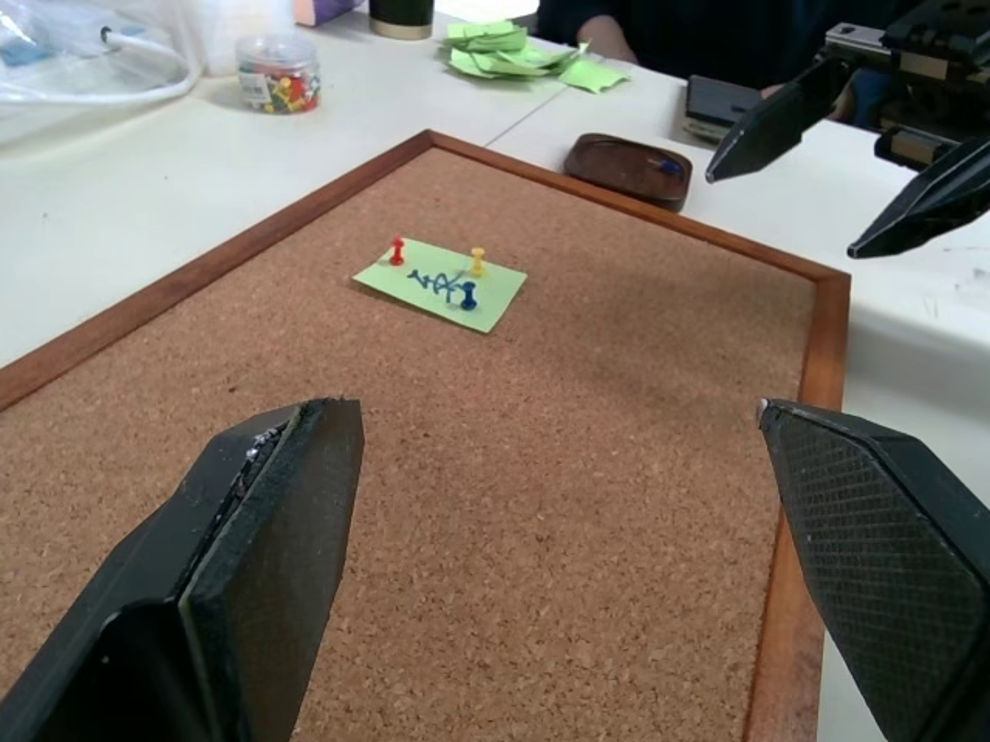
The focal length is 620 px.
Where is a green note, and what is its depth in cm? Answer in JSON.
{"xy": [427, 282], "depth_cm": 29.4}
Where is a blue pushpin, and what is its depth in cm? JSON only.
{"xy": [469, 302], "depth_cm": 28.3}
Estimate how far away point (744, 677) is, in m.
0.17
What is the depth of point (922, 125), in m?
0.25
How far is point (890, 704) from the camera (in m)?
0.07
